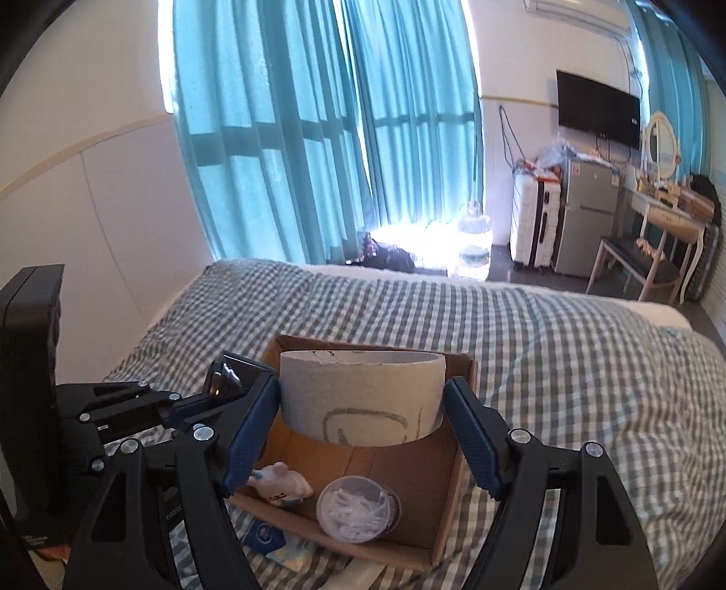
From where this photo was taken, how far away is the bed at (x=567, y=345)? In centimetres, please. 27 cm.
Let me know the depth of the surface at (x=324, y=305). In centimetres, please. 51 cm.
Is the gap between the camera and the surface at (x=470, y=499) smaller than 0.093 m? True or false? False.
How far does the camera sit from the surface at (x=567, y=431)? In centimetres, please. 21 cm.
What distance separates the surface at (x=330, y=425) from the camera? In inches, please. 3 in.
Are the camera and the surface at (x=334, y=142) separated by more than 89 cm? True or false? True.
